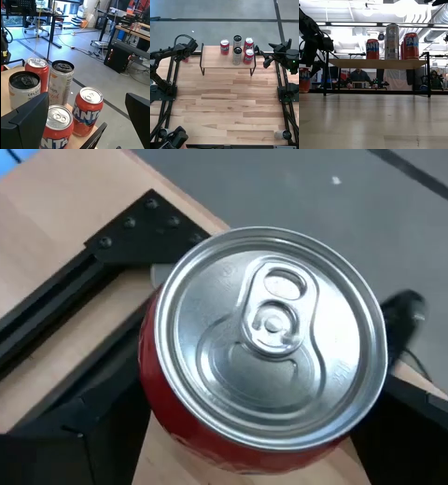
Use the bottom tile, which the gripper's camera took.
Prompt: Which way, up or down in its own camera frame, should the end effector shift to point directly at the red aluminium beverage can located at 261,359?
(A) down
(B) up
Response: B

